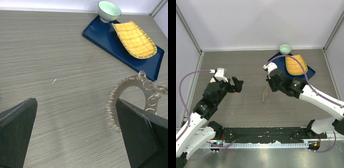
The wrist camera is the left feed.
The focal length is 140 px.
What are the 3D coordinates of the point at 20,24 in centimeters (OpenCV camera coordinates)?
(-23.0, -21.8, 49.1)

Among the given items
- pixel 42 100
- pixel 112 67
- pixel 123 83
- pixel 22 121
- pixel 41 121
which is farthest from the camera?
pixel 112 67

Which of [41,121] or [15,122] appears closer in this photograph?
[15,122]

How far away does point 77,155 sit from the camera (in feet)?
1.147

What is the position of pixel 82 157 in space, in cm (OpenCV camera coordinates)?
(-0.4, 18.9, 35.1)

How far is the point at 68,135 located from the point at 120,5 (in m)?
0.698

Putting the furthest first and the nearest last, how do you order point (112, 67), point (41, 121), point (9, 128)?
point (112, 67) > point (41, 121) > point (9, 128)

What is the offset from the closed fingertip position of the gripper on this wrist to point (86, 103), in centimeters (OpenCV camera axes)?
(1.5, 4.1, 27.6)

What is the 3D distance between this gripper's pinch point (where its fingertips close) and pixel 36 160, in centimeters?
25.5

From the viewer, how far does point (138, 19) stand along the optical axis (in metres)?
0.757

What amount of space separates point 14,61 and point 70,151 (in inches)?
12.20

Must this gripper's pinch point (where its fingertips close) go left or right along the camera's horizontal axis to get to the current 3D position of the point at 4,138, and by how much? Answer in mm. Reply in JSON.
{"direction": "left", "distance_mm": 40}

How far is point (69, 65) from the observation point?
473mm

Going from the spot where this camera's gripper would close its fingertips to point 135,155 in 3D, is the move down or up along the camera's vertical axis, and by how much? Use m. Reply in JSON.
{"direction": "down", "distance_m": 0.035}

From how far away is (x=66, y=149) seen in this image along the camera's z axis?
0.349m

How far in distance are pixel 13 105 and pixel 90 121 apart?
21.8 centimetres

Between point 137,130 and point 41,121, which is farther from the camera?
point 41,121

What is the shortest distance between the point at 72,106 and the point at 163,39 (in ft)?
2.113

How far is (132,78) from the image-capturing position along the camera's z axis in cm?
30.3

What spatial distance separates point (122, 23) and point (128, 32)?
52 millimetres

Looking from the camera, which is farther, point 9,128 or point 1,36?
point 1,36

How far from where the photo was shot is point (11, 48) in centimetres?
43.4

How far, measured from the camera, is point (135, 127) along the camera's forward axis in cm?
10.3

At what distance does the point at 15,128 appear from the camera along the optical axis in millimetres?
95

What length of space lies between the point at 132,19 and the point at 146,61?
27.5 centimetres

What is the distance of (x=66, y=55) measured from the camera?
19.25 inches

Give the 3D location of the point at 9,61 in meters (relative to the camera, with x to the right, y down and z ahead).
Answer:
(-0.228, -0.070, 0.411)
